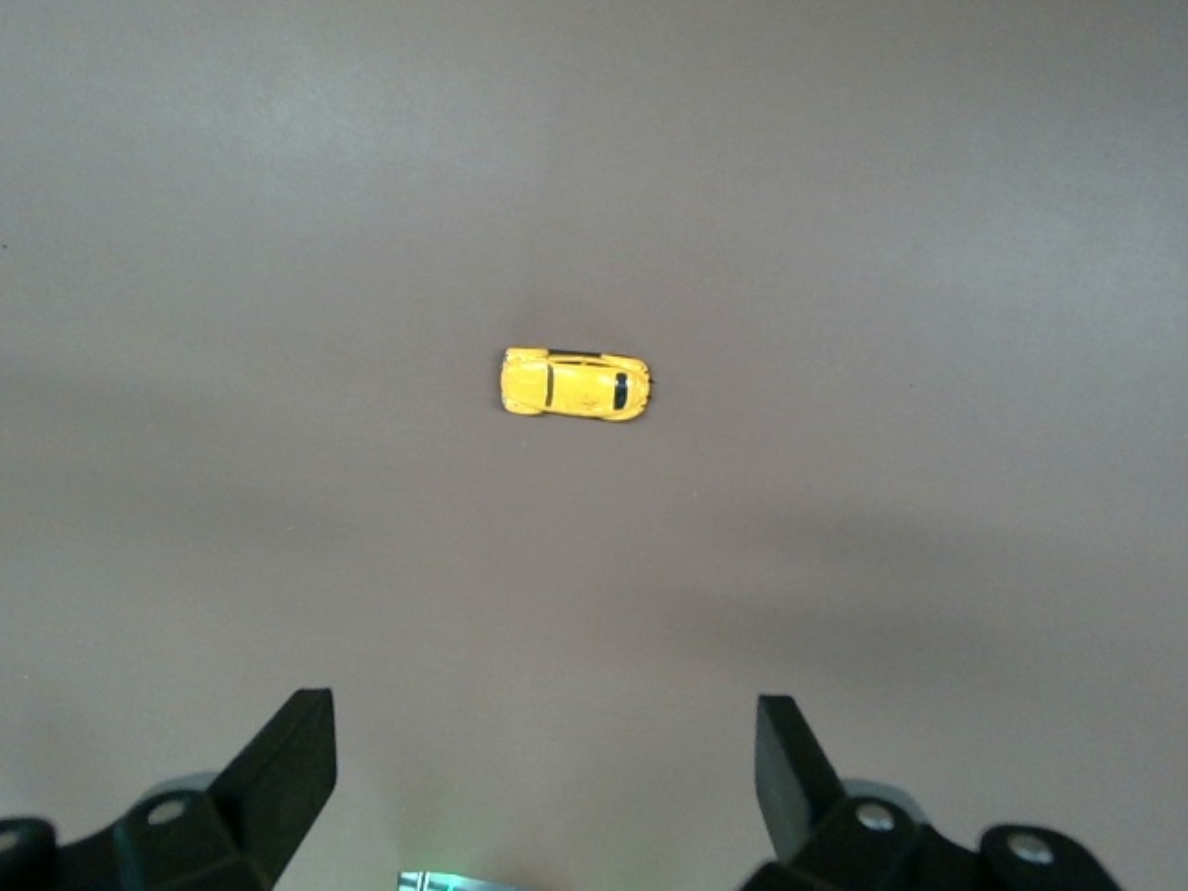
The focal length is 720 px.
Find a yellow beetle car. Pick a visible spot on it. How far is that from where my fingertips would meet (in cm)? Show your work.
Where the fingertips would meet: pixel (551, 709), depth ≈ 16.4 cm
Yellow beetle car: pixel (563, 381), depth ≈ 49.9 cm
Ahead = object depth - fingertip depth = 49.9 - 16.4 = 33.5 cm
Right of the fingertips ≈ -1.4 cm
Down from the fingertips ≈ -10.6 cm
Distance = √(ahead² + right² + down²) = √(33.5² + (-1.4)² + (-10.6)²) = 35.2 cm
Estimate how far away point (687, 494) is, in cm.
54.3
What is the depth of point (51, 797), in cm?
62.0
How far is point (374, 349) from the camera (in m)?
0.529
